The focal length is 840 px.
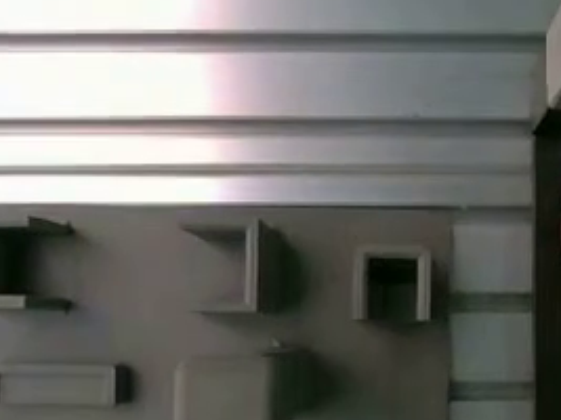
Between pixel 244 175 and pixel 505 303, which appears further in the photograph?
pixel 244 175

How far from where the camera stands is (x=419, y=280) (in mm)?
329

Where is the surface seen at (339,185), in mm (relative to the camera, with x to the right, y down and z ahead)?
(27, -11, 383)

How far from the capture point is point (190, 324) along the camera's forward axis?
379mm

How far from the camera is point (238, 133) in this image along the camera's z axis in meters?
0.394

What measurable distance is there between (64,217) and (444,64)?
186 millimetres

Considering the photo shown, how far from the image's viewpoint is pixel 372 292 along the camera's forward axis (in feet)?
1.145

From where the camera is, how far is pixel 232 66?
0.398m

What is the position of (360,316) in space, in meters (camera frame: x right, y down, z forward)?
(0.032, 0.042, 0.330)

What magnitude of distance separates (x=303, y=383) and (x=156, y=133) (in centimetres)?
13.4

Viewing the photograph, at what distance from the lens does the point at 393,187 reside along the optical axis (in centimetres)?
37.9

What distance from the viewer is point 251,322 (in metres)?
0.375

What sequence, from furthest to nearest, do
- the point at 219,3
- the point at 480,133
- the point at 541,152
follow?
the point at 219,3 → the point at 480,133 → the point at 541,152

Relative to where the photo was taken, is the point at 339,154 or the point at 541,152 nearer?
the point at 541,152

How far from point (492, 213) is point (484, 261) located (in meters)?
0.022

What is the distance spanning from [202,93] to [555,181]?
0.165 m

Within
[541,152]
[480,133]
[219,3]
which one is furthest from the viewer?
[219,3]

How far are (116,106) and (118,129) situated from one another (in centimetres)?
1.1

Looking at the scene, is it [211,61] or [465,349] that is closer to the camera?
[465,349]

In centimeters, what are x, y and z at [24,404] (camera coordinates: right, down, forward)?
(-11.3, 8.7, 38.4)

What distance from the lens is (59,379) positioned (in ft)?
1.223

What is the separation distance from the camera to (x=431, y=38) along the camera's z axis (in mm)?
386

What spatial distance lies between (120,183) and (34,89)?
0.196ft
